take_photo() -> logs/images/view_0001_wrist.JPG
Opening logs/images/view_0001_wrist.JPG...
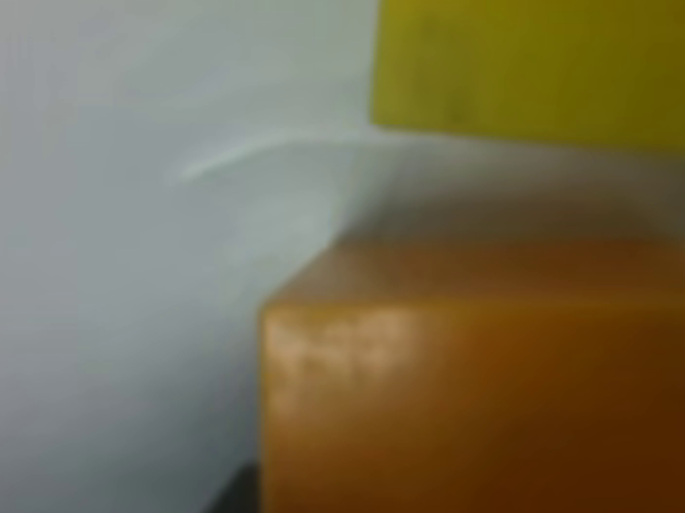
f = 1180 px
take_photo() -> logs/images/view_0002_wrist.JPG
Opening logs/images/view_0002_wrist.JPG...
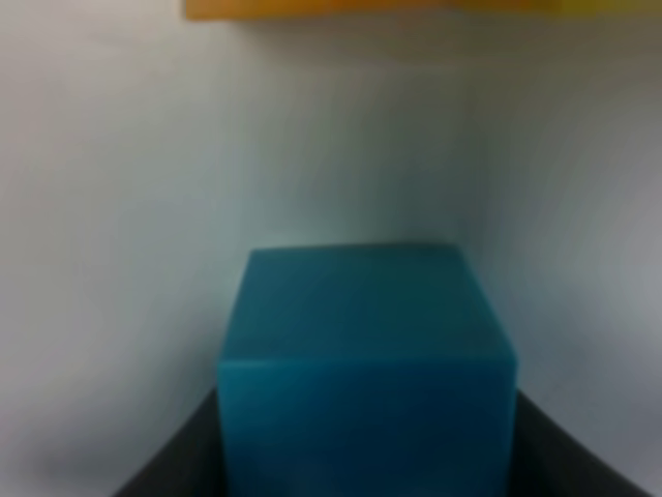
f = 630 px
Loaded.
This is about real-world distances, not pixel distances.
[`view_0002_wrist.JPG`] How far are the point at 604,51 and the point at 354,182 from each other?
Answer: 0.049 metres
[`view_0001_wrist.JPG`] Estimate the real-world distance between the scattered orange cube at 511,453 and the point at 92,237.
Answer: 0.058 metres
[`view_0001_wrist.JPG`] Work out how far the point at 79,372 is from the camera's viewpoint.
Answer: 0.138 metres
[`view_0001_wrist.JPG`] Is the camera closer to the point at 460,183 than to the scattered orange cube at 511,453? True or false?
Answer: false
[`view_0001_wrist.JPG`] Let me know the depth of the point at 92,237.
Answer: 0.135 metres
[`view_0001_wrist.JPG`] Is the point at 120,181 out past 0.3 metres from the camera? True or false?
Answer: false
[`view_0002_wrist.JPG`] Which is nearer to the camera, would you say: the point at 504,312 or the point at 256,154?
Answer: the point at 256,154
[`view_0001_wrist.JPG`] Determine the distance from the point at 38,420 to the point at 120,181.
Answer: 0.029 metres
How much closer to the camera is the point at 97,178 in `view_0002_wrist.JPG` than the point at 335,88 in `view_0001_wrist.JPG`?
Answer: 0.021 metres
